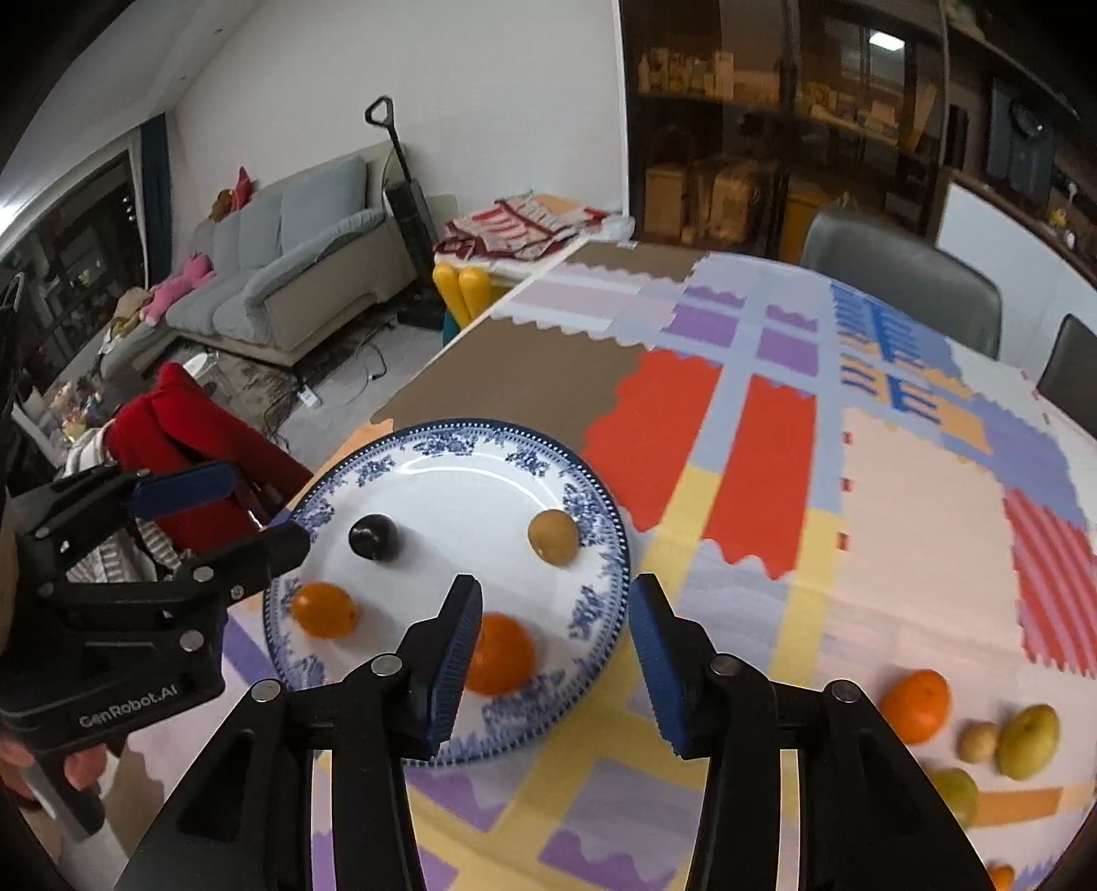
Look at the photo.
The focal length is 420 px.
Query: What's the 3D distance the plate @ (463, 486) to the tan speckled round fruit @ (554, 533), in inches? Round it. Leave out the unit.
Result: 3
